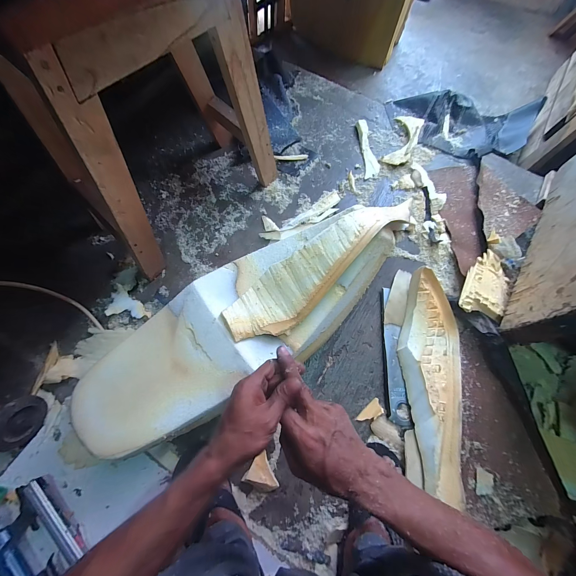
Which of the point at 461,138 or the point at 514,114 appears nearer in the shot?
the point at 461,138

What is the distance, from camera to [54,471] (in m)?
0.488

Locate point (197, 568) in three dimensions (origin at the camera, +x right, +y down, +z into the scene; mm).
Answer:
(-101, 315, 287)

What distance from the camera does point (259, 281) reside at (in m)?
0.509

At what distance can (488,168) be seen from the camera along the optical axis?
2.497 ft

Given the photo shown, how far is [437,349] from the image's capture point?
568 mm

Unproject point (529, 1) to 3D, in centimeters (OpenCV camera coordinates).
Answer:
(120.6, -143.3, 127.5)

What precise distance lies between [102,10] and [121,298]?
50.7 cm

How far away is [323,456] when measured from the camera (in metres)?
0.283

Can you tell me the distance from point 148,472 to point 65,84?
62.7cm

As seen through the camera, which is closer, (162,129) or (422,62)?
(162,129)

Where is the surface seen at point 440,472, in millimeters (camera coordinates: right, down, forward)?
(285, 346, 478)

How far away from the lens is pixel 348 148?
79.9 cm

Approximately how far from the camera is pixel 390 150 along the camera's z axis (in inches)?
31.19

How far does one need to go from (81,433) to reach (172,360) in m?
0.176

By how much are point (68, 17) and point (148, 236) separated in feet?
1.094

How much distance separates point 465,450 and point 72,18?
869mm

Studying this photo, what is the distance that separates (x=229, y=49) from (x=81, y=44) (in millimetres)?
218

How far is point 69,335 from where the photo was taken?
586mm

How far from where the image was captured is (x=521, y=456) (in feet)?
1.644

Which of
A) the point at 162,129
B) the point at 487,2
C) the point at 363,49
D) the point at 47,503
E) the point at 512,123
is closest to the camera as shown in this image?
the point at 47,503

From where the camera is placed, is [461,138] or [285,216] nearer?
[285,216]

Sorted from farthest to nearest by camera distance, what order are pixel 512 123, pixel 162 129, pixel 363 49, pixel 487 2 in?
pixel 487 2 → pixel 363 49 → pixel 512 123 → pixel 162 129
